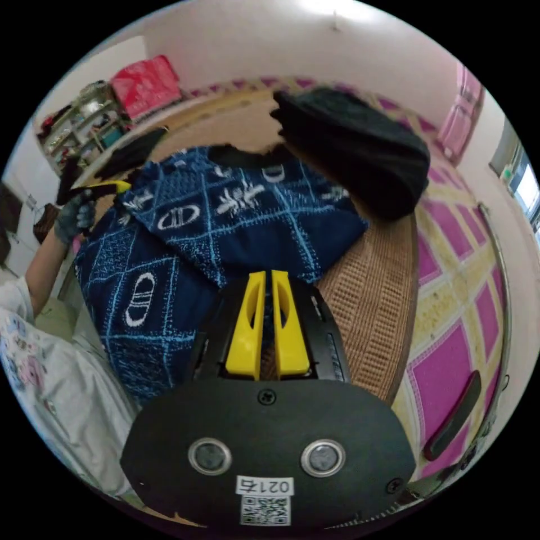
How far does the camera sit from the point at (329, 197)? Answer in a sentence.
Measured from the camera, the point at (329, 197) is 21.2 centimetres away.
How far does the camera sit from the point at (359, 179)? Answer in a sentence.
Measured from the camera, the point at (359, 179) is 20.6 centimetres away.
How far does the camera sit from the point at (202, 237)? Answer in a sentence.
Measured from the camera, the point at (202, 237) is 18.7 centimetres away.
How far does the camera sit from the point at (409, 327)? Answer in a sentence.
Measured from the camera, the point at (409, 327) is 15.1 centimetres away.
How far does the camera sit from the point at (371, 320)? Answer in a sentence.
Measured from the camera, the point at (371, 320) is 15.9 centimetres away.
